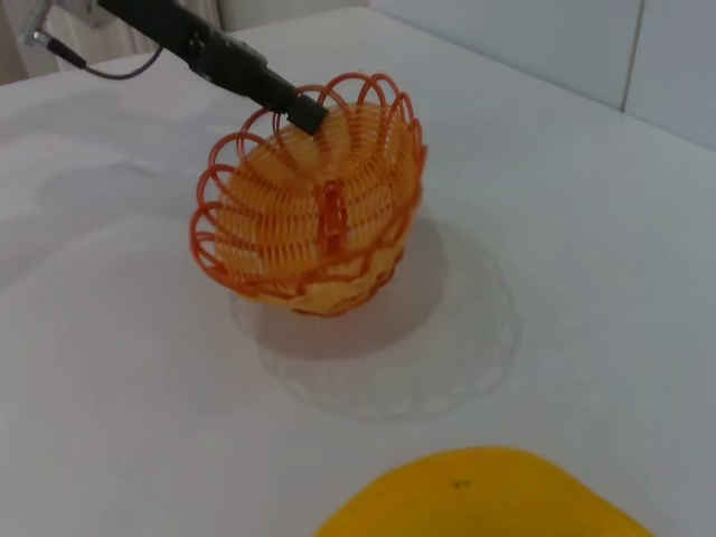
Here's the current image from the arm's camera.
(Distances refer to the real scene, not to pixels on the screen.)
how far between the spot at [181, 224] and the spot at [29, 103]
~11.4 inches.
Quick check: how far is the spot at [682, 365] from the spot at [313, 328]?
~6.8 inches.
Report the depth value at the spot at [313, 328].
~13.5 inches.
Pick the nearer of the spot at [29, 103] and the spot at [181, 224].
The spot at [181, 224].
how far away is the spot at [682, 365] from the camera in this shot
~12.1 inches.
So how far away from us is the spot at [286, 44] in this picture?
~28.0 inches.
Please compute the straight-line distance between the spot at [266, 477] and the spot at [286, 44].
~21.4 inches.
